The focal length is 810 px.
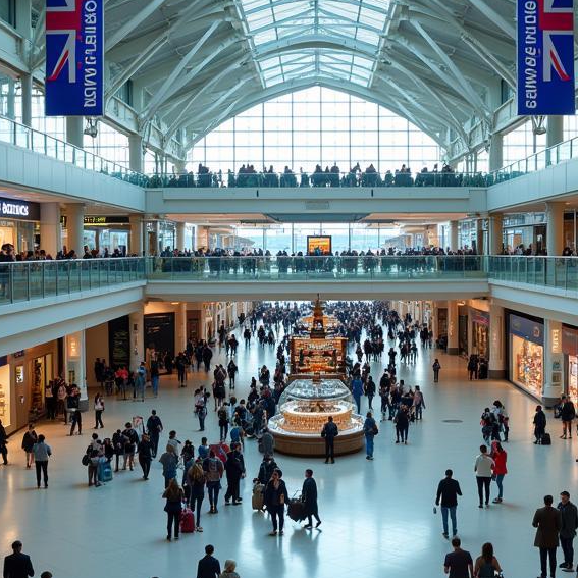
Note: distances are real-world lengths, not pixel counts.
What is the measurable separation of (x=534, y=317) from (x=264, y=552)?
763 inches

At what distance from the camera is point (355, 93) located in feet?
185

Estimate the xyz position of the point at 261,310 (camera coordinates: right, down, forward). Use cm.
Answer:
(-230, 181, 6864)

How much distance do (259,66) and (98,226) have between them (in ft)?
61.1

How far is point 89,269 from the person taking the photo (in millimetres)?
24472

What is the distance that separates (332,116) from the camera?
56.7m

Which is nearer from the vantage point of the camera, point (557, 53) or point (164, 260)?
point (557, 53)

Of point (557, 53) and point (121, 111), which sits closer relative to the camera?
point (557, 53)

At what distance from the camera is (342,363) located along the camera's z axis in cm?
3185

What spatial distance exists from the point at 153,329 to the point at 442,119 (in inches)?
963

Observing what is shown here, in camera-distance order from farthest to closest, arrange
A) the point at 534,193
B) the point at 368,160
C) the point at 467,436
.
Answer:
the point at 368,160
the point at 534,193
the point at 467,436

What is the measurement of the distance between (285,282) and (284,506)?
20.1m

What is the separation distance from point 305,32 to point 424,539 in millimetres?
39689

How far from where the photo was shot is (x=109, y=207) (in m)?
32.1

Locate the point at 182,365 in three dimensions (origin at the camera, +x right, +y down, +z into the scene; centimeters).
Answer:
(-432, 312, 3323)

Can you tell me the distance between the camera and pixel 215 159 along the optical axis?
57.0m

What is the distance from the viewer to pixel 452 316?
151ft

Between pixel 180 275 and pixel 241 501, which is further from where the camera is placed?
pixel 180 275

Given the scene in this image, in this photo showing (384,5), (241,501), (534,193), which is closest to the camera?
(241,501)

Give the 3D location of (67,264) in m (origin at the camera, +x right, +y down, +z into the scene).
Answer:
(-5.91, -0.66, 21.81)

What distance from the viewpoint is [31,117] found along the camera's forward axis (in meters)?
25.9

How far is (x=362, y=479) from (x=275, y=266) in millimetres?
17506

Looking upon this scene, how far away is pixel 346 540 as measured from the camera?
13.6 metres
